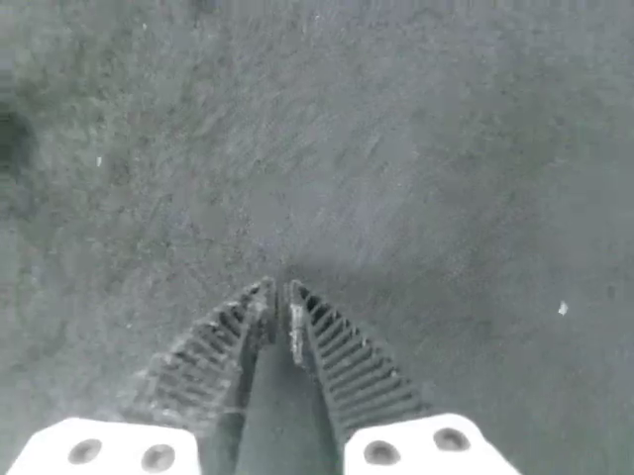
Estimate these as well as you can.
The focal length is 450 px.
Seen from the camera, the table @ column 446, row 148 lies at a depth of 0.15 meters.
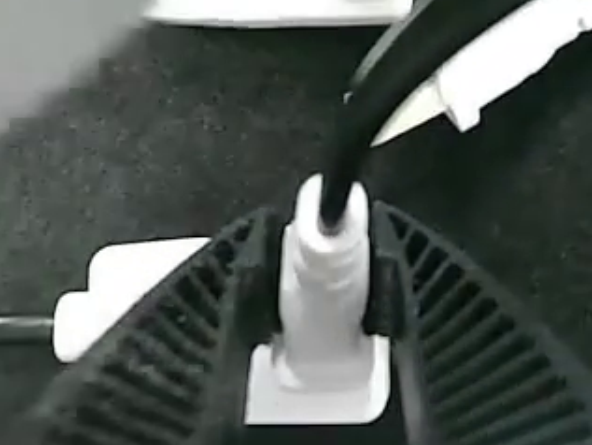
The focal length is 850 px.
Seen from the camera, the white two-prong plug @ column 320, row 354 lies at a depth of 0.13 meters.
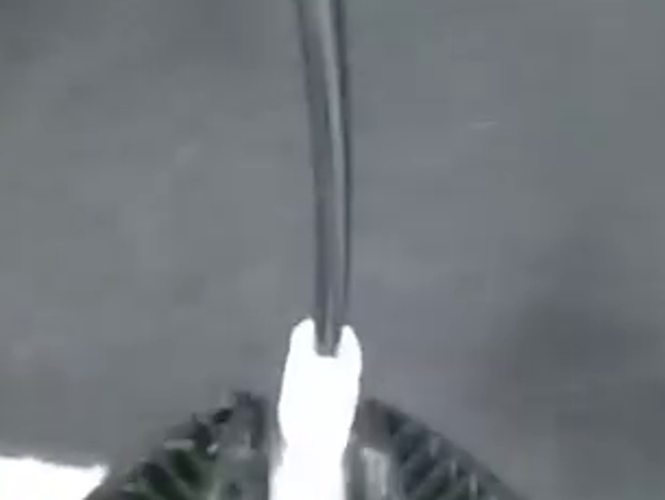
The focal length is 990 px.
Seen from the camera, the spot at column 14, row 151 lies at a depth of 0.19 meters.
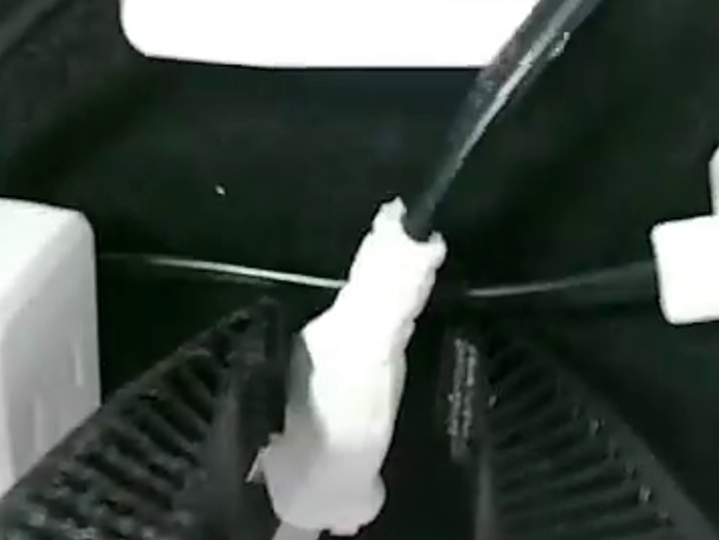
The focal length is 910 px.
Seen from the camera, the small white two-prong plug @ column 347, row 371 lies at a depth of 0.11 meters.
